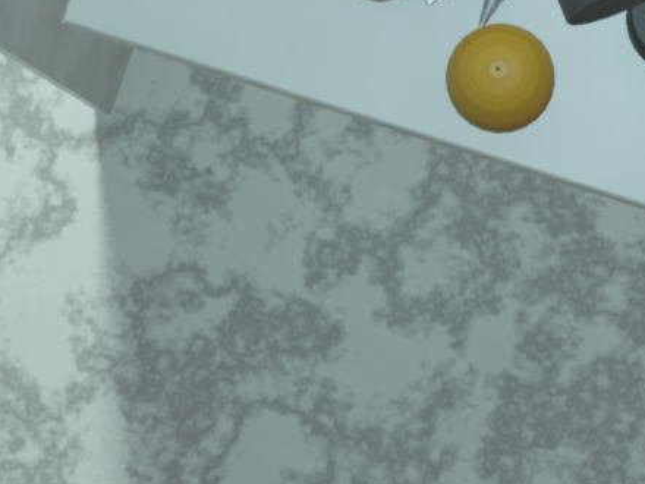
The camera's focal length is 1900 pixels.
How much is the distance from the spot at (346, 285) to the spot at (585, 156)?
(A) 73cm (B) 111cm
A
What's the front-to-back distance from the spot at (585, 156) to the spot at (106, 330), relative to the camera?
(A) 156cm (B) 74cm (C) 16cm (D) 35cm
B
How much is the distance from the spot at (570, 28) to the spot at (537, 40)?
(A) 6cm (B) 9cm
A
From this vantage point, how far off is the spot at (307, 251)?
(A) 214cm (B) 438cm
A
